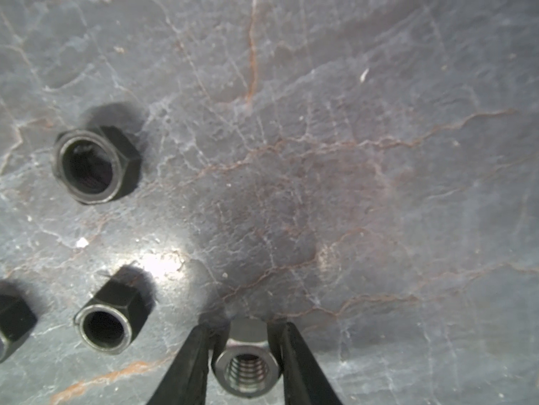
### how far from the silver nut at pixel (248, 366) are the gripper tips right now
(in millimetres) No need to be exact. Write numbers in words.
Ten millimetres.

